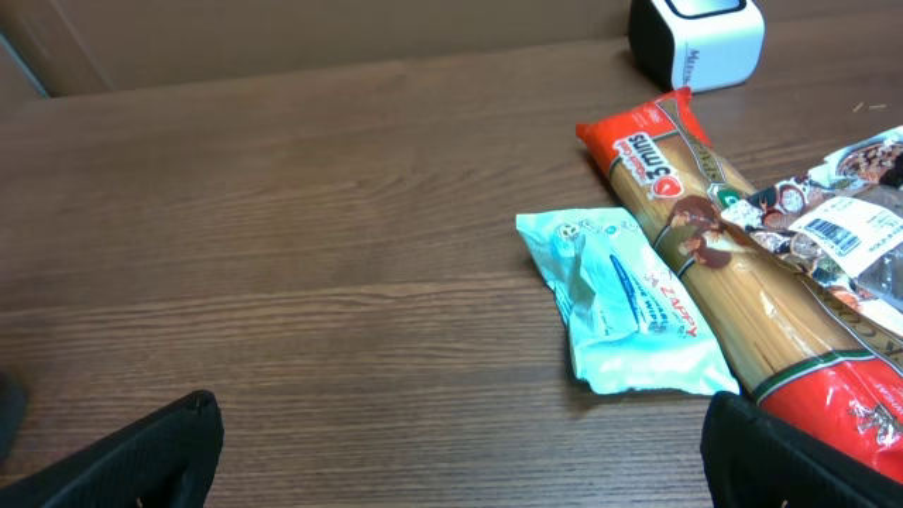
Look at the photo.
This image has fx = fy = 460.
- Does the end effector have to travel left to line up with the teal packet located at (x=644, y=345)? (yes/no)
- no
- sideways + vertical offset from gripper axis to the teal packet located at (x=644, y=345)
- 9.8 centimetres to the right, then 7.2 centimetres down.
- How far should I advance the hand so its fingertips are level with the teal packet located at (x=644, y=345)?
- 12.0 centimetres.
